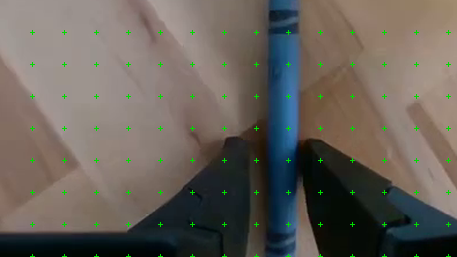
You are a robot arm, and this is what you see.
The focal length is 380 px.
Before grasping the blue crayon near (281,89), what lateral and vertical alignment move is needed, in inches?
left by 0.0 inches and up by 0.8 inches
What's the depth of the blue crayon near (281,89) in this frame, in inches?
4.1 inches
